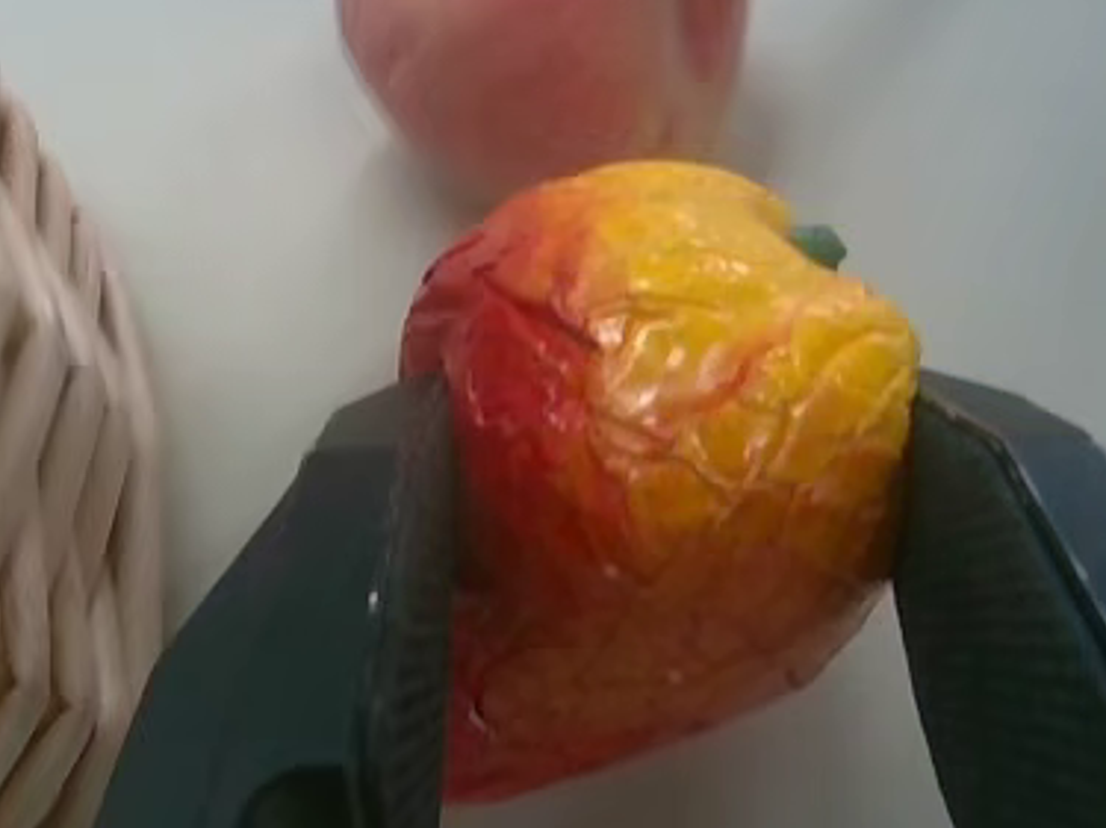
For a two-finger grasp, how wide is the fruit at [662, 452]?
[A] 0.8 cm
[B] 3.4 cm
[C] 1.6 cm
[B] 3.4 cm
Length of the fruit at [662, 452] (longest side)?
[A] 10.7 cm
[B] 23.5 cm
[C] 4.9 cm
[C] 4.9 cm
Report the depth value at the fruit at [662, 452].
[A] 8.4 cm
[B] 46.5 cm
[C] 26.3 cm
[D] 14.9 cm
[A] 8.4 cm
